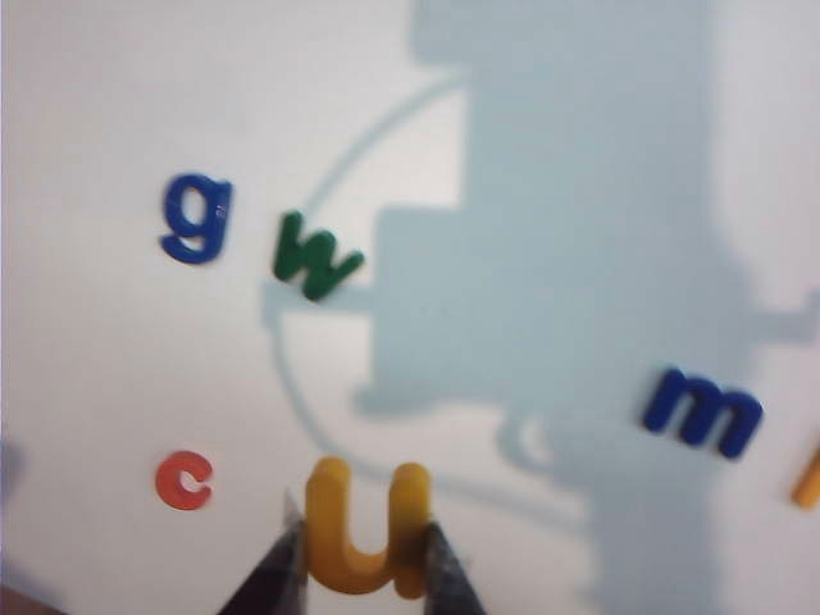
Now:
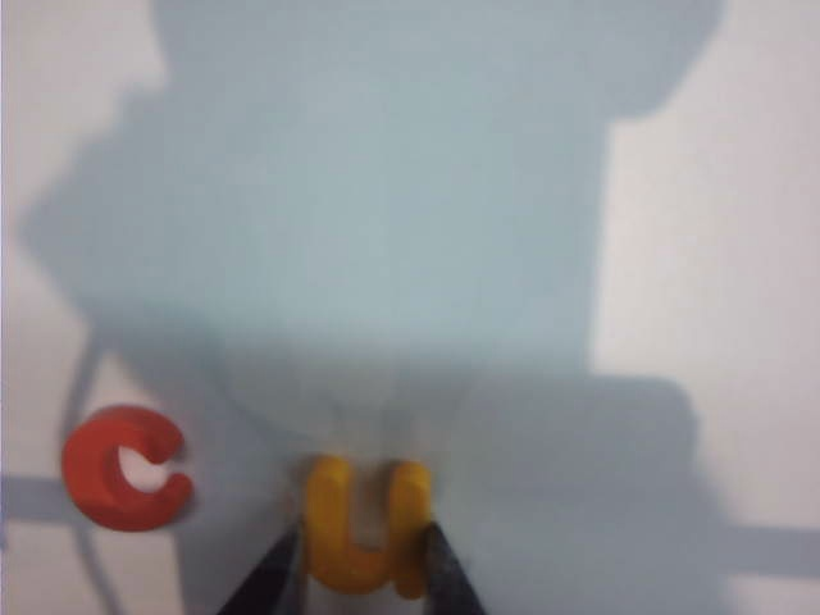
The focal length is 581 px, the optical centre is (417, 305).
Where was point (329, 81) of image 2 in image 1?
[311, 348]
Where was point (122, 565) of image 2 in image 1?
[170, 523]
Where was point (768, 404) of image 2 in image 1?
[470, 519]
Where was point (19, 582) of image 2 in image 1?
[116, 520]
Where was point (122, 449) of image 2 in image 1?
[186, 470]
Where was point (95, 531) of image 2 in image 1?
[162, 504]
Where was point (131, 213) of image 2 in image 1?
[217, 375]
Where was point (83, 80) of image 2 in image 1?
[211, 321]
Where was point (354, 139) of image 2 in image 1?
[317, 371]
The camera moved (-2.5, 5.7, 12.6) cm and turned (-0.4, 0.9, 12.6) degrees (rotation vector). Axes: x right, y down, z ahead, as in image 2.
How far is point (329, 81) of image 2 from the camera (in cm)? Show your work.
In image 1: (311, 348)
Lens distortion: small
With the camera's turn undone = (311, 348) rotated by (0.4, -0.9, -12.6) degrees = (313, 367)
Parallax in y = 367 − 81 = 286 px
Pixels from centre = 367 − 305 = 62 px
Depth = (focal length × move down − pixels from centre × move ahead) / parallax = (581 × 5.7 − 62 × 12.6) / 286 = (3311.7 − 781.2) / 286 = 2530.5 / 286 = 8.8 cm
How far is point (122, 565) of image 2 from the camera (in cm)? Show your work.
In image 1: (170, 523)
Lens distortion: small
With the camera's turn undone = (170, 523) rotated by (0.4, -0.9, -12.6) degrees = (213, 569)
Parallax in x = 213 − 122 = 91 px
Pixels from centre = 213 − 417 = -204 px
Depth = (focal length × move right − pixels from centre × move ahead) / parallax = (581 × (-2.5) − (-204) × 12.6) / 91 = (-1452.5 − (-2570.4)) / 91 = 1117.9 / 91 = 12.3 cm
